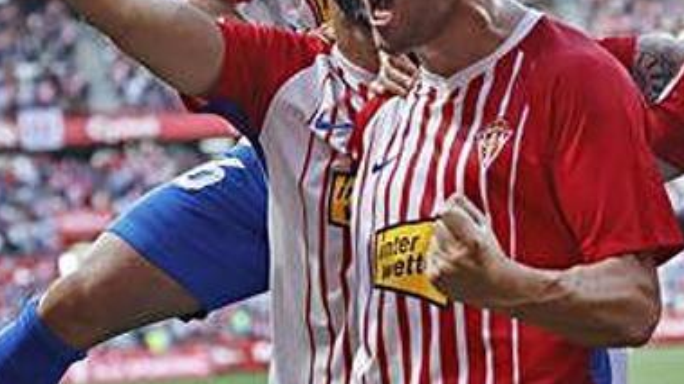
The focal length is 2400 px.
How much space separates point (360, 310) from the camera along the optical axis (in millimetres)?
4439

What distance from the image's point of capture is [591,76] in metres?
3.96

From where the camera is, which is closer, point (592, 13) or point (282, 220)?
point (282, 220)

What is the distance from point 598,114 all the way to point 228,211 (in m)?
2.07

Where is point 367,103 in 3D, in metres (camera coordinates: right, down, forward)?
(0.05, -0.18, 4.80)

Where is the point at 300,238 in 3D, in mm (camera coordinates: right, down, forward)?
(-89, 101, 5184)

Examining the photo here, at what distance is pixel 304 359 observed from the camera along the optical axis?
209 inches

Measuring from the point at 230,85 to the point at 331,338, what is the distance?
73 cm

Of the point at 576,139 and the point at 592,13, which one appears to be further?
the point at 592,13

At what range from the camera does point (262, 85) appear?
16.0 feet

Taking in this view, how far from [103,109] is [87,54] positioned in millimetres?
1643

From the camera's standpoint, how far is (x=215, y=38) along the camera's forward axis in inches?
184

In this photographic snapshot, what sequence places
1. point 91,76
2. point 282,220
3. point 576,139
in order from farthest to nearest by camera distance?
1. point 91,76
2. point 282,220
3. point 576,139

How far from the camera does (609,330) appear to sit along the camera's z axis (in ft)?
12.4

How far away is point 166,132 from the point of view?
42.7m

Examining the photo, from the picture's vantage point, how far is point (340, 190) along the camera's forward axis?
5051mm

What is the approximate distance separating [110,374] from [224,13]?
3224 cm

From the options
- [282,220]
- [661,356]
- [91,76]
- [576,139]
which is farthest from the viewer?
[91,76]

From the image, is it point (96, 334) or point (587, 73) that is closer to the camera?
point (587, 73)

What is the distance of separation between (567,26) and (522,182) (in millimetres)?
387

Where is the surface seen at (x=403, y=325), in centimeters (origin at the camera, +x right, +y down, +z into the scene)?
(10, 23, 408)

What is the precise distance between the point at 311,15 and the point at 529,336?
1.87 metres

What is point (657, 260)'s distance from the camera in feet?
12.7
